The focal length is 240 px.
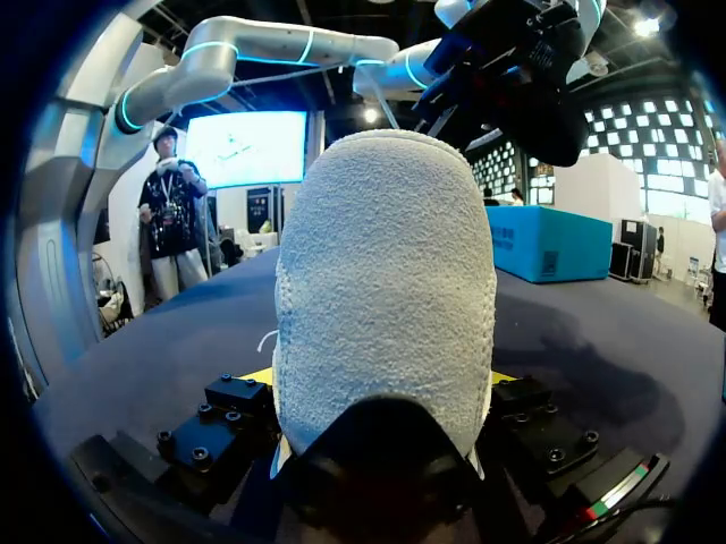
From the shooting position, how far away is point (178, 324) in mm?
208

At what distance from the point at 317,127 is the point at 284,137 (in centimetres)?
444.9

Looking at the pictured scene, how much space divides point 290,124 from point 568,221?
200.4 centimetres

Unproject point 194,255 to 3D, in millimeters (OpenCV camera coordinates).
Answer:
(-1252, -157, 1267)

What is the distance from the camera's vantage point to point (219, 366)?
0.494ft

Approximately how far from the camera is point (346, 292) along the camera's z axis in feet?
0.180

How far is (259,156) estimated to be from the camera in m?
1.545

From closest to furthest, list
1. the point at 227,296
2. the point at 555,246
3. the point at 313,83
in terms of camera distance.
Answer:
the point at 227,296 < the point at 555,246 < the point at 313,83

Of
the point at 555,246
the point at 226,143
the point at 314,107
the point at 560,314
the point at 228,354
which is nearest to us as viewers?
the point at 228,354

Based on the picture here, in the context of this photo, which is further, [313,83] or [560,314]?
[313,83]

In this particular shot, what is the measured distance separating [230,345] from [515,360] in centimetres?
24.8

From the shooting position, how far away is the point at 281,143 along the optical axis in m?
1.586

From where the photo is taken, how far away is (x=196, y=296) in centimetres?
30.6

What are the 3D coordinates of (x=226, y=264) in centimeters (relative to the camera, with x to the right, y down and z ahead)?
(-223.4, -20.6, 299.1)

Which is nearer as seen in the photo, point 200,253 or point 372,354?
point 372,354

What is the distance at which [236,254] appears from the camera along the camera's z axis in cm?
330.4

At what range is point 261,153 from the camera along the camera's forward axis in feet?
5.063

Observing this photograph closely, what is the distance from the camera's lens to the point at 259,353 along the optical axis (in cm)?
17.7

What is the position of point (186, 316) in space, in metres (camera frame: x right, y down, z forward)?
(-0.248, 0.049, 0.232)

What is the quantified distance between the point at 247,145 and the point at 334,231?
2.039 meters

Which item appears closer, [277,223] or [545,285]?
[545,285]

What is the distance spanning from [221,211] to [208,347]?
159.72 inches

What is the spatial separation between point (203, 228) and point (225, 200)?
7.894 ft
